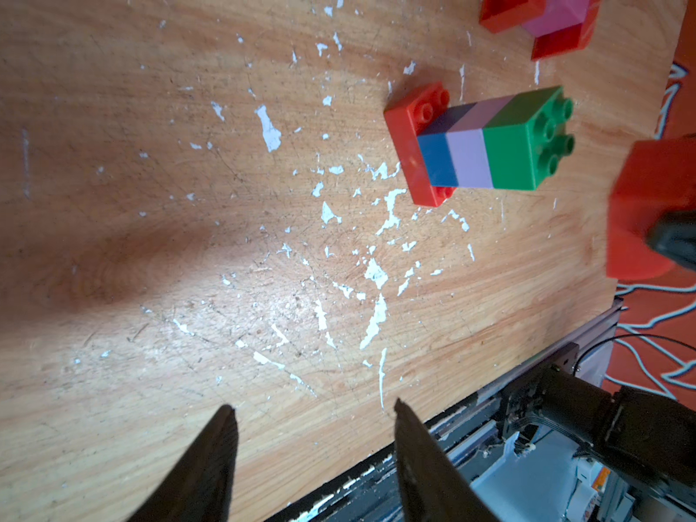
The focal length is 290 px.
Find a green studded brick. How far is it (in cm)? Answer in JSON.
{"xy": [528, 142], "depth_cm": 12.6}
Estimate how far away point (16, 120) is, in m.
0.098
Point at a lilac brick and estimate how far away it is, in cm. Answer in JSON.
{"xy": [464, 136], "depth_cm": 14.8}
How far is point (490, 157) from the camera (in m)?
0.143
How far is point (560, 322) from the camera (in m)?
0.402
